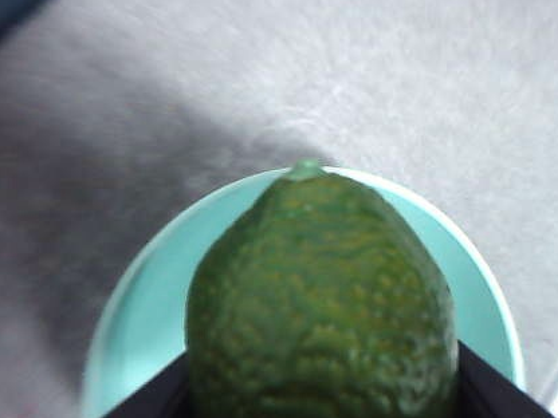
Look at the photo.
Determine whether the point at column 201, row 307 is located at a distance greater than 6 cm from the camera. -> Yes.
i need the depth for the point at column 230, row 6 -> The depth is 23.8 cm.
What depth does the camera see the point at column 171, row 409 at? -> Depth: 9.6 cm.
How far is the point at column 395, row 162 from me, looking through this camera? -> The point at column 395, row 162 sits about 24.2 cm away.
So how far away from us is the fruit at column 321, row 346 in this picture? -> That's 9.6 cm.
